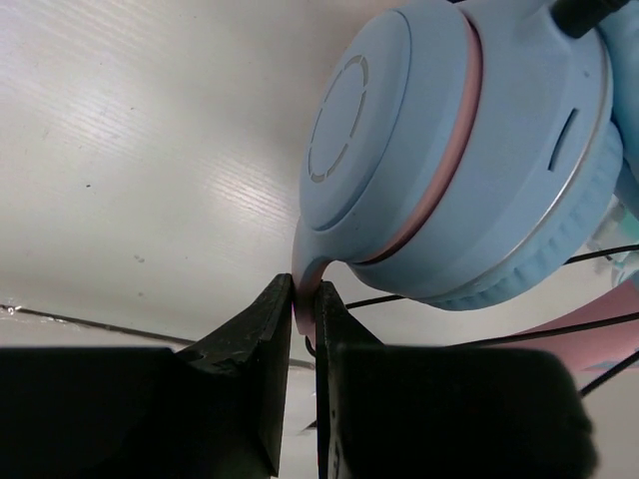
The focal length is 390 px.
What is the distance between the camera and the spot at column 196, row 160, in mm? Return JSON.
Answer:
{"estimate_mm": 288}
What is the distance between the camera and the spot at column 237, row 255, in mm? Return JSON.
Answer:
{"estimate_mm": 352}
What is the distance between the camera and the spot at column 467, row 42, in mm? Return JSON.
Answer:
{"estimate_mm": 80}
What is the distance between the camera and the spot at column 304, row 292, in mm? Return JSON.
Answer:
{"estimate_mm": 133}
What is the distance between the camera and the spot at column 596, row 136, in mm? Return JSON.
Answer:
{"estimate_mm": 75}
What is the distance between the camera and the spot at column 403, row 136, in mm? Return JSON.
Answer:
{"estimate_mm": 81}
